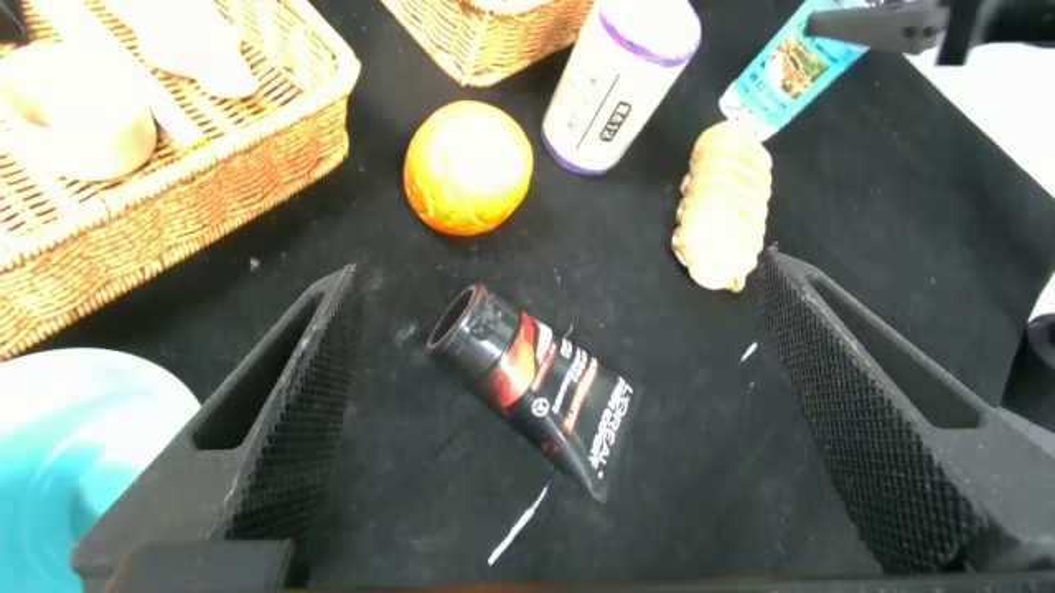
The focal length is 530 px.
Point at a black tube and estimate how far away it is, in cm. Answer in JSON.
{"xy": [536, 391], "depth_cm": 27.3}
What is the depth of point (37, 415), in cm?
18.3
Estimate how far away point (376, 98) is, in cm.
35.5
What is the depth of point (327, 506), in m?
0.250
